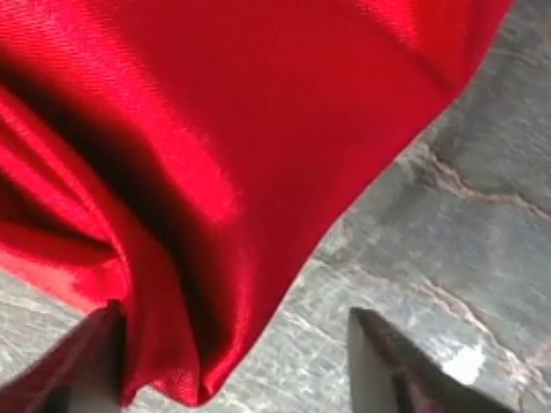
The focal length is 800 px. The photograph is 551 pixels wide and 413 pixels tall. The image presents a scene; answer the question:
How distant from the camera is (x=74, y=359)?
0.114 m

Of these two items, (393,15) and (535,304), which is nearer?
(393,15)

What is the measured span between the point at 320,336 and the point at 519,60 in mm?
81

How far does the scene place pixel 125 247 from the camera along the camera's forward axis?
0.458 ft

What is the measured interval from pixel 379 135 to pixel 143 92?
40 mm

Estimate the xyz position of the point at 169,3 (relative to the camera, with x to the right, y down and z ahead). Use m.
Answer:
(-0.017, -0.033, 0.127)

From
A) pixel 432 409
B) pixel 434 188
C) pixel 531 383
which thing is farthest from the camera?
pixel 531 383

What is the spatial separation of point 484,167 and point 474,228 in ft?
0.046

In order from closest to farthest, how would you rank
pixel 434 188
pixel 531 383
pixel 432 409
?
1. pixel 432 409
2. pixel 434 188
3. pixel 531 383

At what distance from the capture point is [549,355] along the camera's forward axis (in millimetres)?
162

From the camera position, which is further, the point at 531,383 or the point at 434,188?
the point at 531,383

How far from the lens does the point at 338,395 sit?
191mm

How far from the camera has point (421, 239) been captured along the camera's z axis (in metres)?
0.154

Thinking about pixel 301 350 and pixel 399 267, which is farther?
pixel 301 350

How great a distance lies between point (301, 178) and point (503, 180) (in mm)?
36

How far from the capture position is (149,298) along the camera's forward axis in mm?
143

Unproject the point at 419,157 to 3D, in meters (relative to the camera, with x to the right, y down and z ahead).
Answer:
(0.026, -0.009, 0.143)

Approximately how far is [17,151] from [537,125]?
9.1 centimetres

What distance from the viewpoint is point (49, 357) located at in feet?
0.385

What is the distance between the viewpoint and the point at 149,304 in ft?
0.469

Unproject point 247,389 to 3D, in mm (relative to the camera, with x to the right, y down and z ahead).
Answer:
(-7, 46, 201)

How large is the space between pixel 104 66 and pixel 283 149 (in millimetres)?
33

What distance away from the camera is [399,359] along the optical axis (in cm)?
11.5
